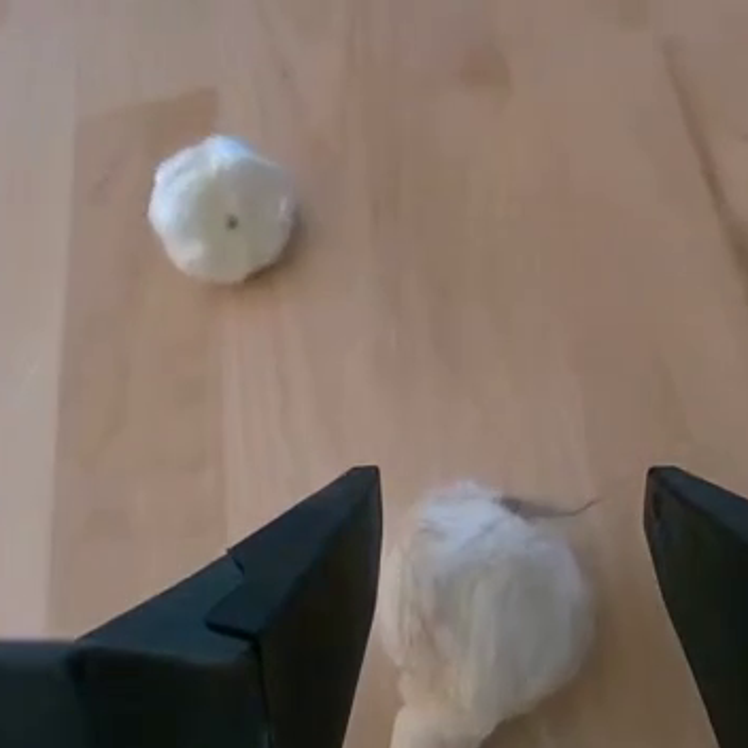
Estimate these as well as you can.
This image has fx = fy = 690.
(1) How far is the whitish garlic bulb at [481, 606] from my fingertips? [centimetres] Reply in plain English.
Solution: The distance from the fingertips to the whitish garlic bulb at [481, 606] is 2.1 centimetres.
